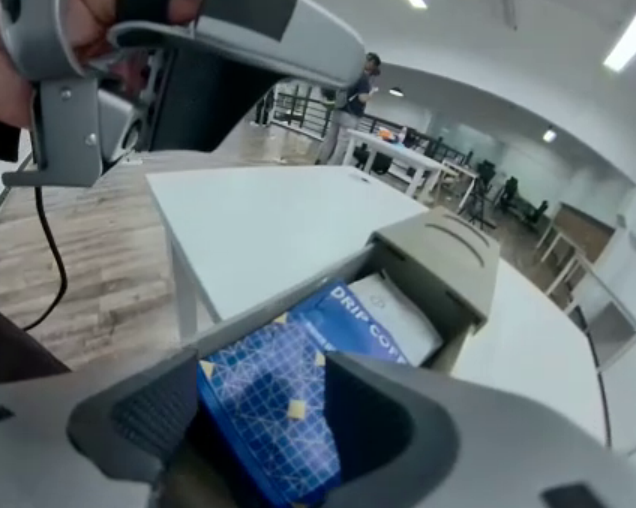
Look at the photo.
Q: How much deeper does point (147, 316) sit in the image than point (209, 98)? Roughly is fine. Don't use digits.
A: Six hundred eighty-four millimetres.
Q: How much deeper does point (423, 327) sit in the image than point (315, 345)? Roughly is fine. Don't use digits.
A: Fifty-one millimetres.
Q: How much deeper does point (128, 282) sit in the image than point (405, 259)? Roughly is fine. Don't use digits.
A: Six hundred sixty-four millimetres.
